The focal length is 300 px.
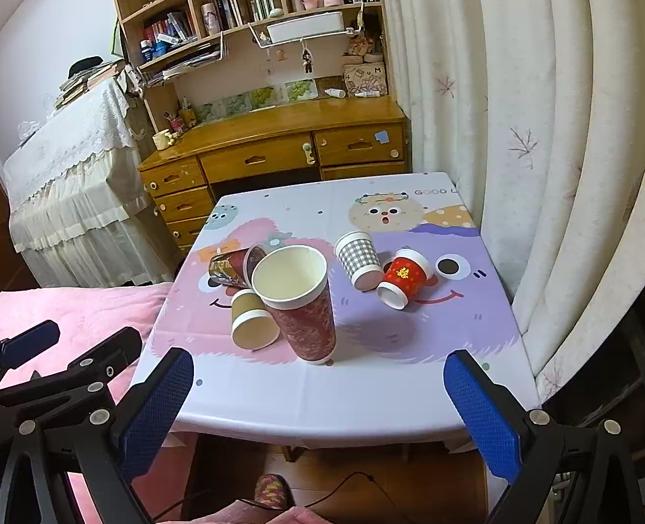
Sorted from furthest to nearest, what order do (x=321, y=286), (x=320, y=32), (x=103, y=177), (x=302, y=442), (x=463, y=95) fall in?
1. (x=103, y=177)
2. (x=320, y=32)
3. (x=463, y=95)
4. (x=302, y=442)
5. (x=321, y=286)

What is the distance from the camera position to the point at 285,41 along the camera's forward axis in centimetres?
119.2

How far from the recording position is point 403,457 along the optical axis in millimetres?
822

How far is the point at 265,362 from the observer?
524 mm

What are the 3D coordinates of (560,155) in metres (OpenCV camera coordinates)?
(0.314, -0.142, 0.289)

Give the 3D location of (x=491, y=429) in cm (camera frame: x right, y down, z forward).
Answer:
(5.6, 5.5, 7.7)

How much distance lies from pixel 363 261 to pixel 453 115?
1.903 ft

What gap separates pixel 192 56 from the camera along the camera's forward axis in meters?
1.267

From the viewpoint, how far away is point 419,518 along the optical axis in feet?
2.153

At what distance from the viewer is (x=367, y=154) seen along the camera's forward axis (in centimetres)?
130.1

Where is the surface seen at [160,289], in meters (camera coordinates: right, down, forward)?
(-0.551, 0.091, 0.921)

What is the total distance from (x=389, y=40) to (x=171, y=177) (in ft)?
4.324

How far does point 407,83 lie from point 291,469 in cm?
154.6

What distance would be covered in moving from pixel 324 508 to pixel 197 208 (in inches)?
59.74

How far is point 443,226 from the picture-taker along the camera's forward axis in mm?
729

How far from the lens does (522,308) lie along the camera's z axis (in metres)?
0.470

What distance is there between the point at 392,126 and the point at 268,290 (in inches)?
42.84

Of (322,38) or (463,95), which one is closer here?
(463,95)

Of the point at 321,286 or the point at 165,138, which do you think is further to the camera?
the point at 165,138

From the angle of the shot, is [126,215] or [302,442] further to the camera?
[126,215]

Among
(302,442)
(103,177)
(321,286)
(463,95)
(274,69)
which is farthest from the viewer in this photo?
(274,69)

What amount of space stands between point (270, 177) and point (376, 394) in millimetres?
1209

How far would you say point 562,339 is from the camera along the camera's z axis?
1.120 ft
